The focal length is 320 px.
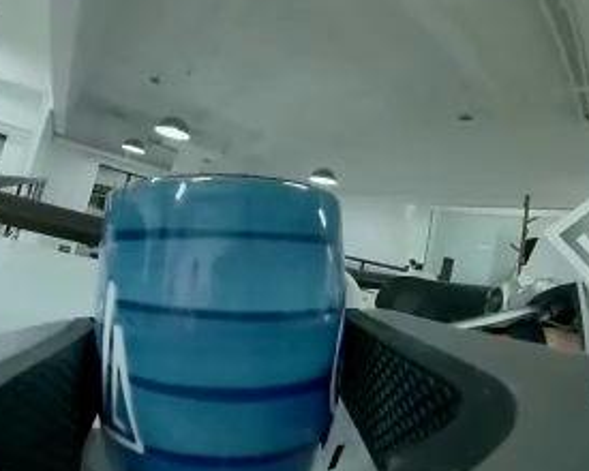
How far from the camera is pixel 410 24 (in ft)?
9.321

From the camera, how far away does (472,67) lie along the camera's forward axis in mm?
3309

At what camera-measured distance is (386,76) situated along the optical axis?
3682 millimetres

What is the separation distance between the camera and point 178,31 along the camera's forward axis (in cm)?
306.4

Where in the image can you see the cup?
(225, 309)

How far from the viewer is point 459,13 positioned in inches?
102.20

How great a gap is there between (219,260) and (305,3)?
11.340 ft

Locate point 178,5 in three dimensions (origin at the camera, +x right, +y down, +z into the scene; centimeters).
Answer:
(-113.0, -241.2, 266.9)

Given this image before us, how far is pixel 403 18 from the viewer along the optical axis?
276.2cm

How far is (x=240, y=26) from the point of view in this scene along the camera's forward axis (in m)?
3.031

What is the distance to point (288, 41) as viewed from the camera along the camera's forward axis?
3.250m

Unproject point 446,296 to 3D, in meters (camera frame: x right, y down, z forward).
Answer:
(0.386, 0.162, 0.838)
